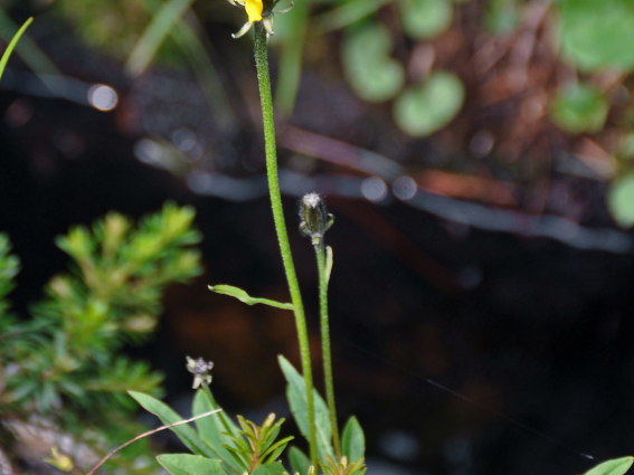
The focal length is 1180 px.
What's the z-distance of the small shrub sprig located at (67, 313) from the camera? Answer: 0.330 m
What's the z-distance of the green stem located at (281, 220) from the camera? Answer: 0.254 m
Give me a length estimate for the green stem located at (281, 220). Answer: 0.094 m
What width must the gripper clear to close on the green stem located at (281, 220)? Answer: 0.002 m
